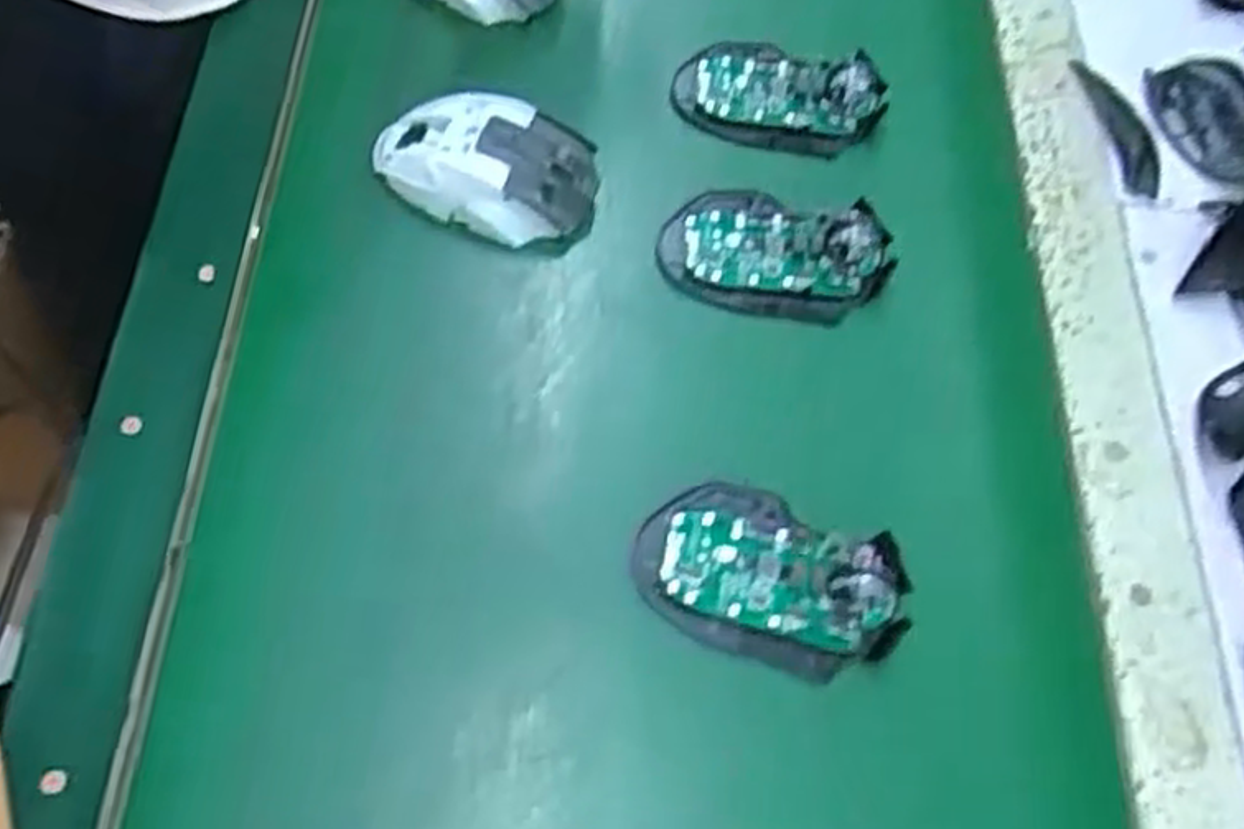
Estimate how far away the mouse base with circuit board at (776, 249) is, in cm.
61.1
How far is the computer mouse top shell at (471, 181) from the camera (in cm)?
61.9
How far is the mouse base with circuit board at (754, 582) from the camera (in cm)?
51.8
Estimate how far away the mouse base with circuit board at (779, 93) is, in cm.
67.1
